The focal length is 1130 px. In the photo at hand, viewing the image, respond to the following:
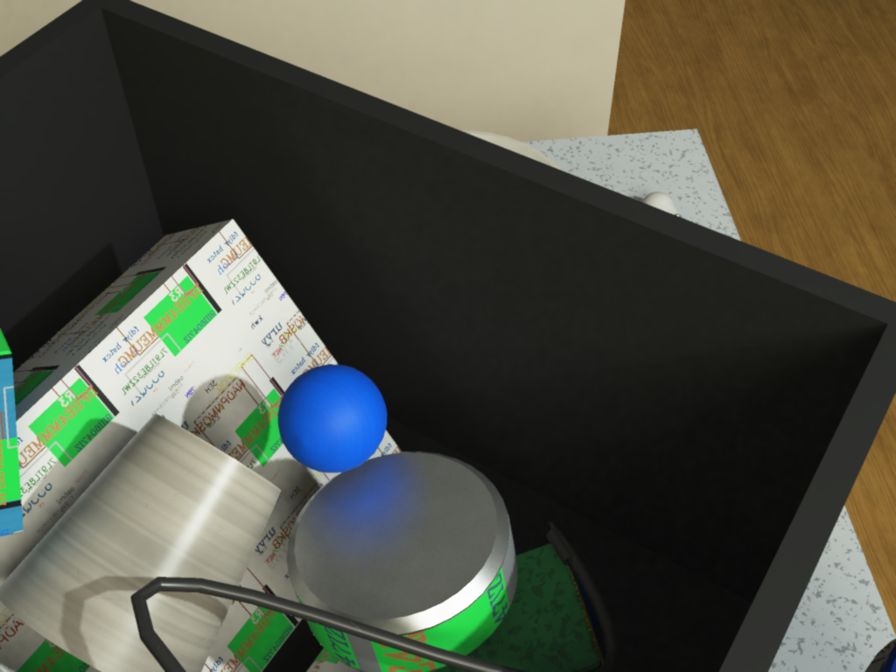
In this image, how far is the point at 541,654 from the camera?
0.413 metres

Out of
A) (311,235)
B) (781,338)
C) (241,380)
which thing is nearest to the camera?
(781,338)

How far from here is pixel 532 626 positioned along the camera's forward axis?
0.422 metres

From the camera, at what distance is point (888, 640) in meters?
0.557

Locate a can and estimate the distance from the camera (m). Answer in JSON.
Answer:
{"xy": [405, 558], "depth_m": 0.410}

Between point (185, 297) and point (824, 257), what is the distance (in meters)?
1.542

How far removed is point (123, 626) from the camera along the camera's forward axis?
15.00 inches

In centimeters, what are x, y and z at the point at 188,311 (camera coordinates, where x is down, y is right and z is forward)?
(-1.1, -11.3, 49.2)

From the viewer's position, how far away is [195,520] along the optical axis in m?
0.397

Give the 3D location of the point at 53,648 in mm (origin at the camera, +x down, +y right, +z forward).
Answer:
(123, -155, 443)

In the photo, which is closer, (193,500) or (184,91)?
(193,500)

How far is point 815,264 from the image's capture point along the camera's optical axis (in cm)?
183.4

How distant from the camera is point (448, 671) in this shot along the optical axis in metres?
0.419

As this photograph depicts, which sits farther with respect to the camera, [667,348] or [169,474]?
[667,348]

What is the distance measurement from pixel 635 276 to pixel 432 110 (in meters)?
0.686

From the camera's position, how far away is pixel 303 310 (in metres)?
0.615

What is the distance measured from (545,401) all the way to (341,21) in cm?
58.4

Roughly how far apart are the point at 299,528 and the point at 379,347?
183 millimetres
